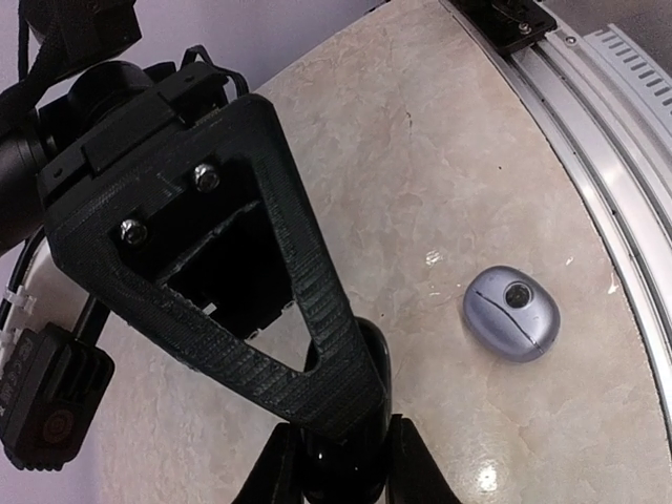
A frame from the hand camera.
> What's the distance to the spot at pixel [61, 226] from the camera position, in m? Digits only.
0.07
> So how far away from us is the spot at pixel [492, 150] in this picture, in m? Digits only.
0.27
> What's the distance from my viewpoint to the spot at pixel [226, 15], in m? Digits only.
0.49
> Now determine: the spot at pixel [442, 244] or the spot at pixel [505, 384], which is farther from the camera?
spot at pixel [442, 244]
